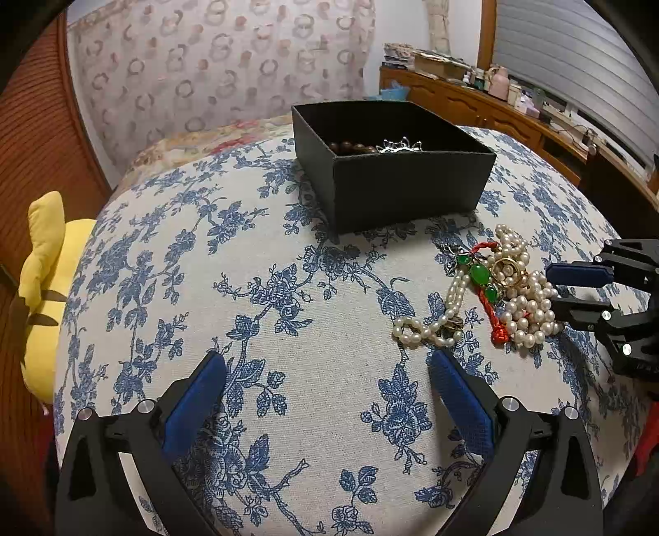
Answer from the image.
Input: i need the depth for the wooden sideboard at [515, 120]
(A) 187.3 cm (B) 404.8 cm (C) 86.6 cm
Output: C
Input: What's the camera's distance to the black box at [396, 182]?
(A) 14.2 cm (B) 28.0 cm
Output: A
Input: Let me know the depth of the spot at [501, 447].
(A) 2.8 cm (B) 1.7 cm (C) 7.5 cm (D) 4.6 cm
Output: D
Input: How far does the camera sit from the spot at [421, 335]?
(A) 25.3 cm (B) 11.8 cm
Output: B
